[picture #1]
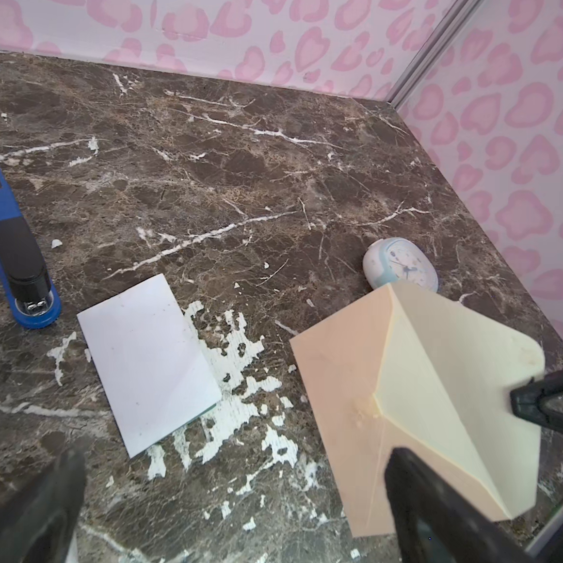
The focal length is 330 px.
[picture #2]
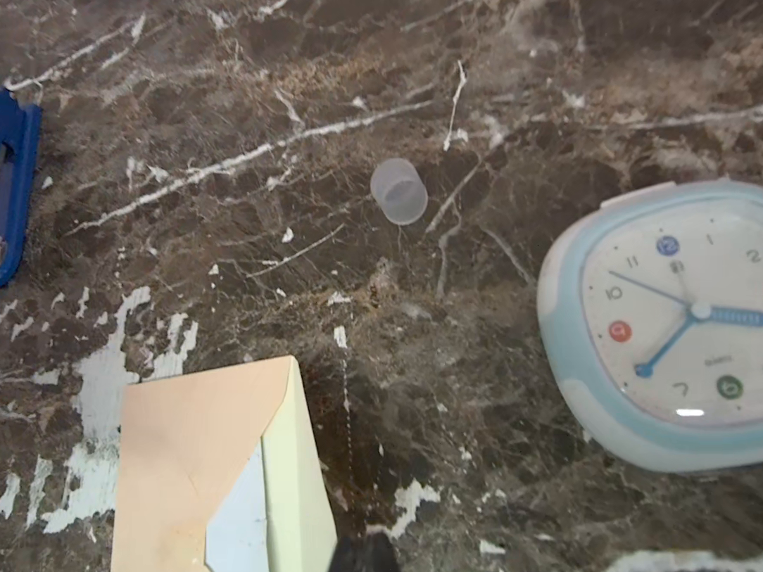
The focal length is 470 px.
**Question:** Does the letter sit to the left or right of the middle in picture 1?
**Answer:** left

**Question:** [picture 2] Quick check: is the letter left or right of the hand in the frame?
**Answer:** left

